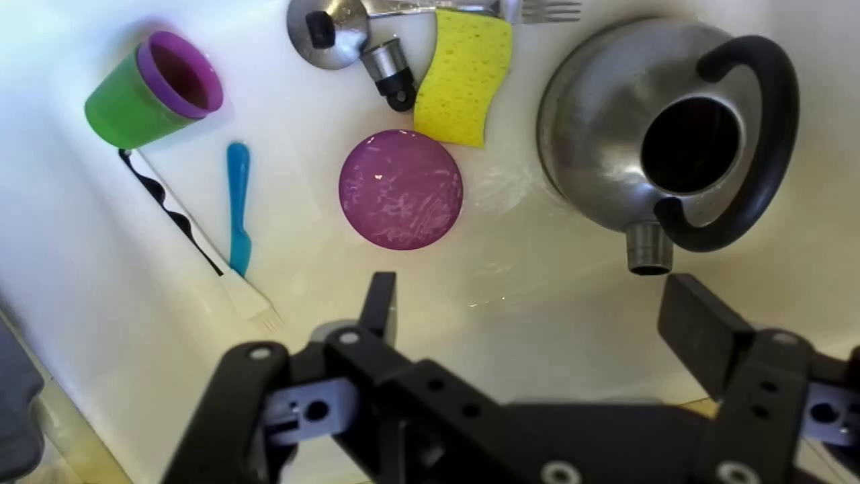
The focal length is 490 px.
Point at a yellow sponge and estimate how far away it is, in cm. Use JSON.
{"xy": [463, 77], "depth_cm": 45.8}
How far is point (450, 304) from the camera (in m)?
0.568
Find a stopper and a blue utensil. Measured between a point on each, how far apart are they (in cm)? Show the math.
Stopper: at (390, 71), depth ~ 44.8 cm
Blue utensil: at (238, 209), depth ~ 52.7 cm
Difference in the image plane ~ 20.7 cm
Depth difference = 52.7 - 44.8 = 7.9 cm
Distance = sqrt(difference in the image plane**2 + depth difference**2) = sqrt(20.7**2 + 7.9**2) = 22.2 cm
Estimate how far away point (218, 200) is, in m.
0.523
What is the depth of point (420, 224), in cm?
48.3
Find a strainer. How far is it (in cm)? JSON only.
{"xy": [329, 34], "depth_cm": 42.7}
